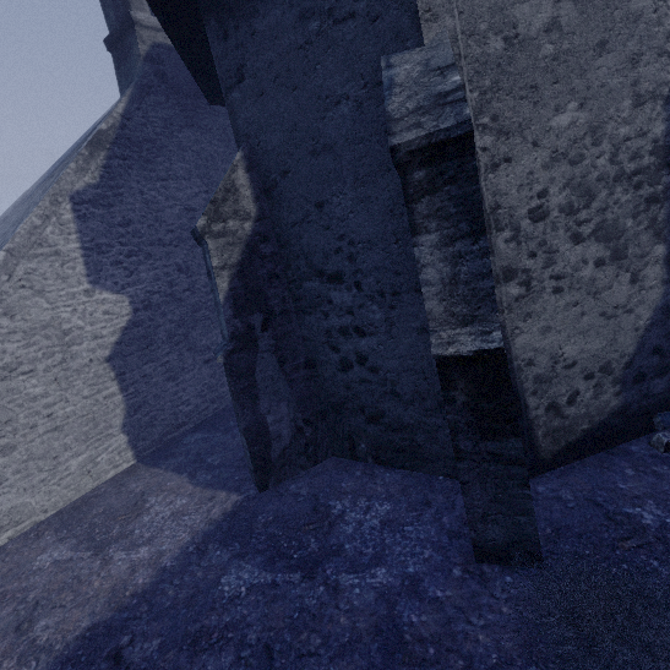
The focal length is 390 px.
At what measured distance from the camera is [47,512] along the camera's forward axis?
6764 mm

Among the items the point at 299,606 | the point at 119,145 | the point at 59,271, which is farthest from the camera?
the point at 119,145

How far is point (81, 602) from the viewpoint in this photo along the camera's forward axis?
4685 millimetres

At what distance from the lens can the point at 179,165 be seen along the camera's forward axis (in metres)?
9.46

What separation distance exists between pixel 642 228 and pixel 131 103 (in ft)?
32.7

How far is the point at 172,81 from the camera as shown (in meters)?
9.40

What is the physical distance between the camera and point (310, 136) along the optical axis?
4.94 meters

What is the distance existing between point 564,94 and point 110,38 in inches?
421

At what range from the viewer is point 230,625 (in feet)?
13.1

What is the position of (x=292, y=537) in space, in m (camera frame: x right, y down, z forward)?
(-0.55, 2.52, 5.00)

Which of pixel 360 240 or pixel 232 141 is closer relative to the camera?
pixel 360 240

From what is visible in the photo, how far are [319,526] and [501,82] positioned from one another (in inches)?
219

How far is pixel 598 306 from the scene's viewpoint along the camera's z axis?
4.94 metres

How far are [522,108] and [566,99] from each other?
555 millimetres

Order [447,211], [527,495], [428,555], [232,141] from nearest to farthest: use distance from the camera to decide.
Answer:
[447,211], [527,495], [428,555], [232,141]

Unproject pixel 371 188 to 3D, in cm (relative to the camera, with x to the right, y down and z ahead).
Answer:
(43, -179, 471)

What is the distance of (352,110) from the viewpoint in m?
4.53

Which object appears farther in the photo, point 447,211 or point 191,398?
point 191,398

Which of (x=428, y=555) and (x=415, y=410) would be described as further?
(x=415, y=410)

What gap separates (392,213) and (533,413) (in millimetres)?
2962

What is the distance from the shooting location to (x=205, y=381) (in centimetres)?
973

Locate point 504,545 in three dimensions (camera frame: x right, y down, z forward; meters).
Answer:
(1.61, 2.01, 3.96)

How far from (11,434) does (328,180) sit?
262 inches
